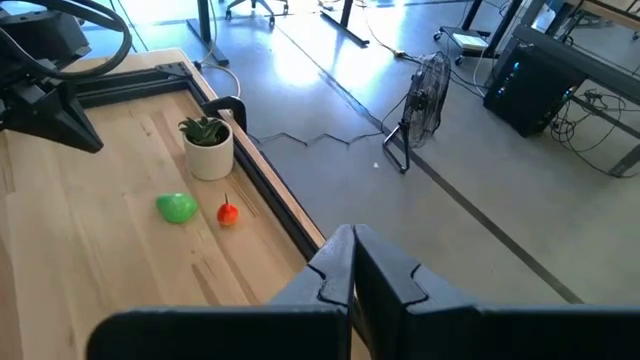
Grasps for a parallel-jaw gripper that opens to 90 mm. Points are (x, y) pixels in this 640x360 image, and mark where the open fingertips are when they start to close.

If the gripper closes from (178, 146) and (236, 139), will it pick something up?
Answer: Yes

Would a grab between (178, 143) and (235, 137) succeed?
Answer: Yes

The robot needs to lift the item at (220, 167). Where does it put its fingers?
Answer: [[178, 145], [237, 141]]

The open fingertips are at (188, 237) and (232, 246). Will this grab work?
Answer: No

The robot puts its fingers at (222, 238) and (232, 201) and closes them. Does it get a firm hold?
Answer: Yes

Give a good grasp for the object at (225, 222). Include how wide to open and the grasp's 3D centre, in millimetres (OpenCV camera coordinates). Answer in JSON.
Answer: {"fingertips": [[211, 217], [243, 220]], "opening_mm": 48, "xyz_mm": [-148, 57, 484]}

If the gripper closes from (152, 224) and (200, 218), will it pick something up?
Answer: No

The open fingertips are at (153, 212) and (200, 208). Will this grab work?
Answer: Yes

